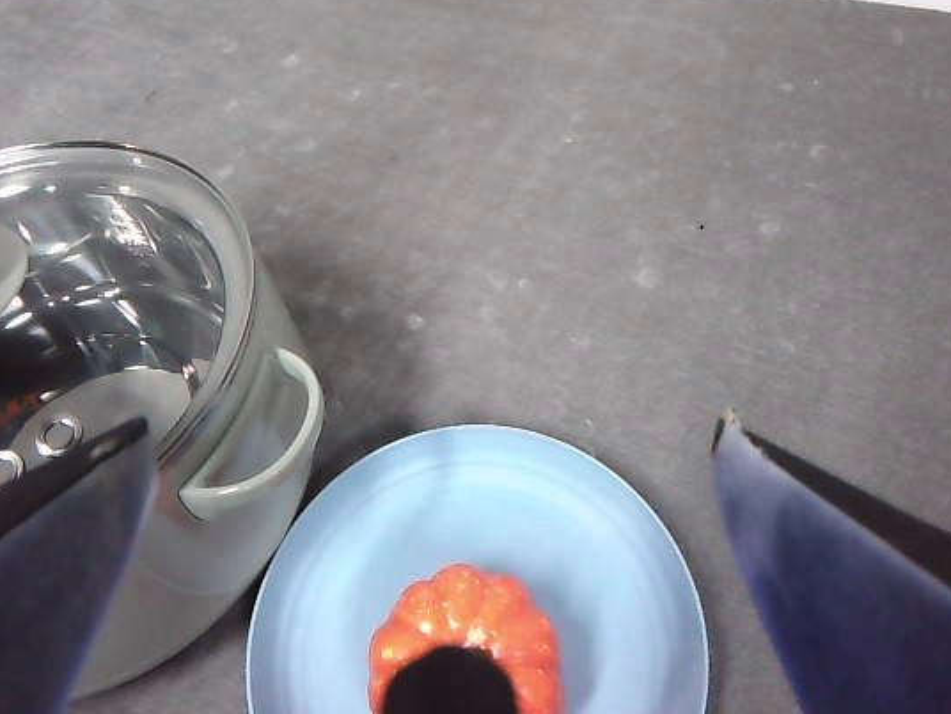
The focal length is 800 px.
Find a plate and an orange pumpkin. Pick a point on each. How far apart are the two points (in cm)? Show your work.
Plate: at (503, 499), depth ≈ 41.0 cm
Orange pumpkin: at (471, 608), depth ≈ 32.6 cm
Difference in the image plane ≈ 2.9 cm
Depth difference = 41.0 − 32.6 = 8.4 cm
Distance = √(difference in the image plane² + depth difference²) = √(2.9² + 8.4²) = 8.9 cm
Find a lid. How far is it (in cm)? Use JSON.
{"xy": [86, 265], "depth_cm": 43.8}
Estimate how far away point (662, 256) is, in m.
0.507
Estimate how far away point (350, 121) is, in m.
0.626
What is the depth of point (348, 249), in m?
0.538
